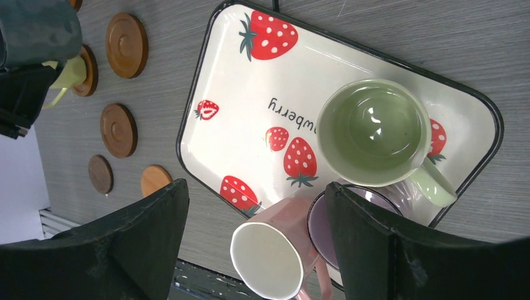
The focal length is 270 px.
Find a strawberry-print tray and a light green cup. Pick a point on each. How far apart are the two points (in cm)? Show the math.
Strawberry-print tray: at (275, 65), depth ≈ 34.2 cm
Light green cup: at (374, 134), depth ≈ 29.1 cm
Gap in the image plane ≈ 13.8 cm
Depth gap = 34.2 − 29.1 = 5.1 cm
Straight-line distance = √(gap in the image plane² + depth gap²) = √(13.8² + 5.1²) = 14.7 cm
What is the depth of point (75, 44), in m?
0.344
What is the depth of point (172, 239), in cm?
12.2
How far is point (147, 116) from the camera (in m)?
0.493
